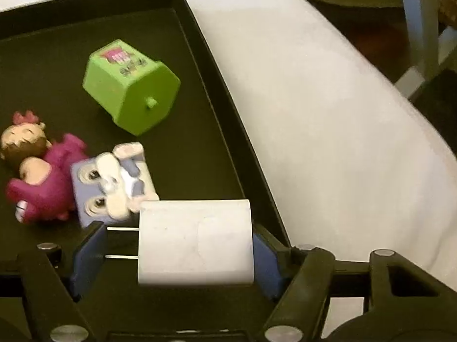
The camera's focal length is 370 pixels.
- Which side of the image is free of the magenta dinosaur-suit figurine, left or right?
= right
- Want the green cube toy farther from the image centre? Push it from which side, right or left?
= right
- To correct an aim that landed on the magenta dinosaur-suit figurine when the green cube toy was the target, which way in the image should it move, left or right?
= right
